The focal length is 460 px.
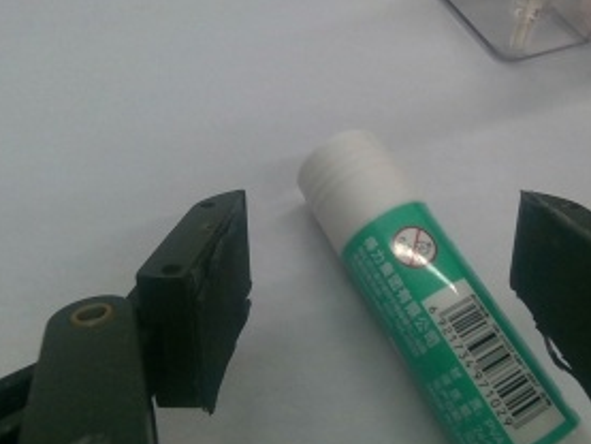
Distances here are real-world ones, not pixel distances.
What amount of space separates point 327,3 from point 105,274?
139 millimetres

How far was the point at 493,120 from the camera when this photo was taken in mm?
158

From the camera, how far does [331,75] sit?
16.7 cm

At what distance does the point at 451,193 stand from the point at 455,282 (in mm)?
51

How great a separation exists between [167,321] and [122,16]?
15.4cm

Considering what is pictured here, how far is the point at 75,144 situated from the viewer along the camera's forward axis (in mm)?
146

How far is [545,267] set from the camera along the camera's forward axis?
0.08m

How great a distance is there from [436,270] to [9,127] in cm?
13.4

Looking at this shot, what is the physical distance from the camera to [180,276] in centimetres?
6.5

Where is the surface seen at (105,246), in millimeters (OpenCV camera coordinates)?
(-50, 6, 127)

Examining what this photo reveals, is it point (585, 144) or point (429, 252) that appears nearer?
point (429, 252)

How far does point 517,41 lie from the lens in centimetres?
16.8

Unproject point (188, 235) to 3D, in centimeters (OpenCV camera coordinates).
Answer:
(-1.7, 0.2, 7.5)

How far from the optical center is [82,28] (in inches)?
6.90

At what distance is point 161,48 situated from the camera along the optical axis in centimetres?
17.1

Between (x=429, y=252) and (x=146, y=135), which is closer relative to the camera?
(x=429, y=252)

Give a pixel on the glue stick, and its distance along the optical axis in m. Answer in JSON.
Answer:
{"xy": [438, 314], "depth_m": 0.095}

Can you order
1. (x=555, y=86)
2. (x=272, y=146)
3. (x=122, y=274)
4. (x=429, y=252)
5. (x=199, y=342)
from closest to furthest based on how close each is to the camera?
(x=199, y=342) < (x=429, y=252) < (x=122, y=274) < (x=272, y=146) < (x=555, y=86)
